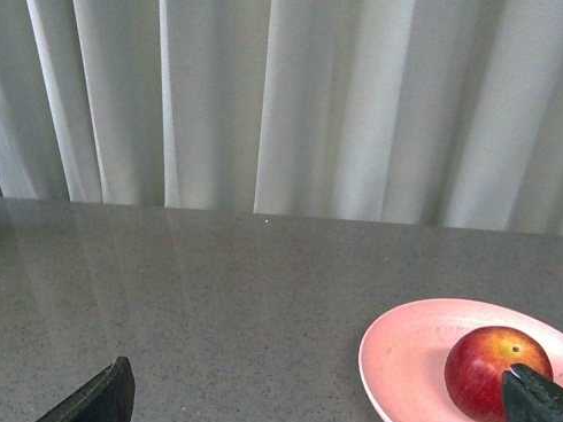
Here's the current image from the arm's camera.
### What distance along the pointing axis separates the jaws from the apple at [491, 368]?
I'd say 196 mm.

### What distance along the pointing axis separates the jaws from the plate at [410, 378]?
I'd say 247 mm.

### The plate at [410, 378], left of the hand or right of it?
For the plate at [410, 378], it's right.

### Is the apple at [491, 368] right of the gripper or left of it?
That's right.

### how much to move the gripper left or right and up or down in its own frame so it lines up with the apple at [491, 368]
Move the gripper 163 mm to the right and 168 mm down.

